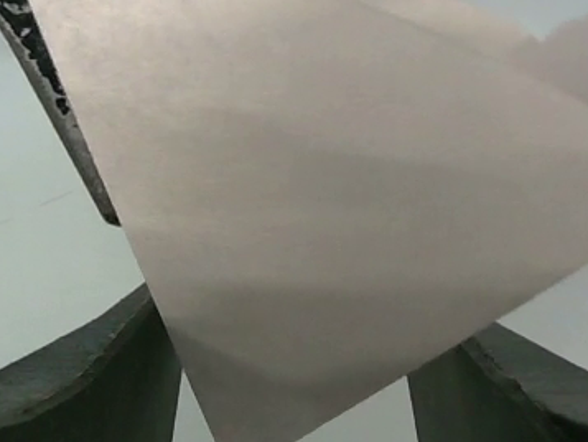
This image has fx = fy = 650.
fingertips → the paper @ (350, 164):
3 inches
